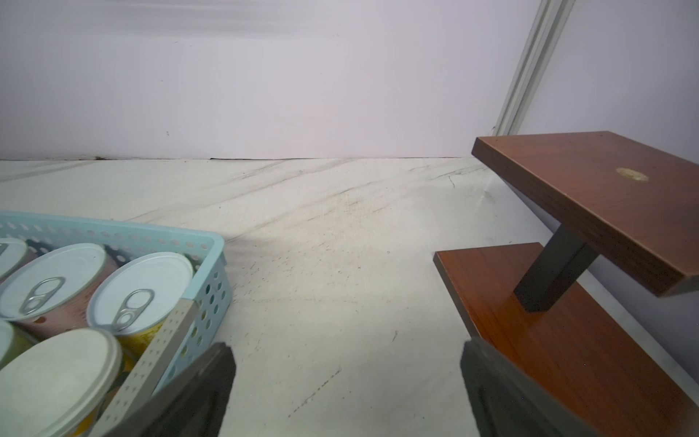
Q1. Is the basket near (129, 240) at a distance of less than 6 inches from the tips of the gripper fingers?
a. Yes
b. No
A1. b

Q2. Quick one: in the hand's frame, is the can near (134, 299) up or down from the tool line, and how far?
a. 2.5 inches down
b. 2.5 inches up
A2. a

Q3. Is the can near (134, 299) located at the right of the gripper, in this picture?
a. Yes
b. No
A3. b

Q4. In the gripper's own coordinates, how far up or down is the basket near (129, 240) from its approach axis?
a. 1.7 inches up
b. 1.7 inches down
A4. b

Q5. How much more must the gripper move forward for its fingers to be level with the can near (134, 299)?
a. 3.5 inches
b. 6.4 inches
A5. a

